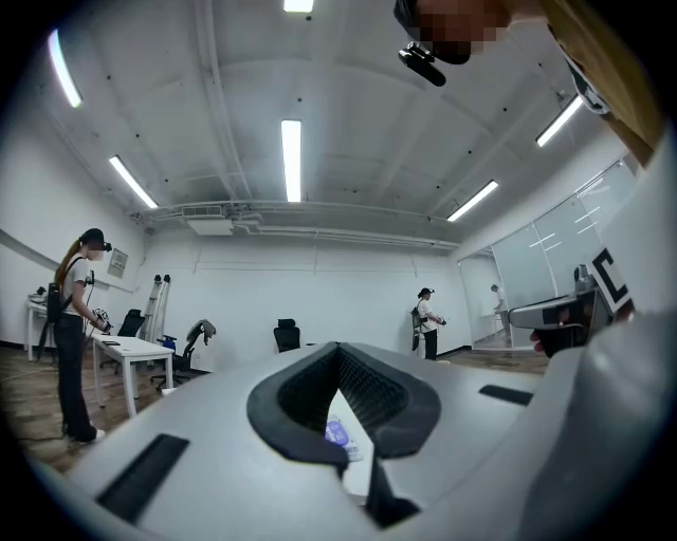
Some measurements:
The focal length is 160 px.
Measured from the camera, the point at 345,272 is 11.0 ft away.
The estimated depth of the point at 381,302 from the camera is 10.8 ft.
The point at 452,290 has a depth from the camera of 12.6 ft.
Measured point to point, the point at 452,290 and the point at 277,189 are 16.3 ft apart.
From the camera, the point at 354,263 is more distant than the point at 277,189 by 2.1 ft.
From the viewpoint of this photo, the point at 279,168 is 7.9 ft away.
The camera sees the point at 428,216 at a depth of 9.4 ft.
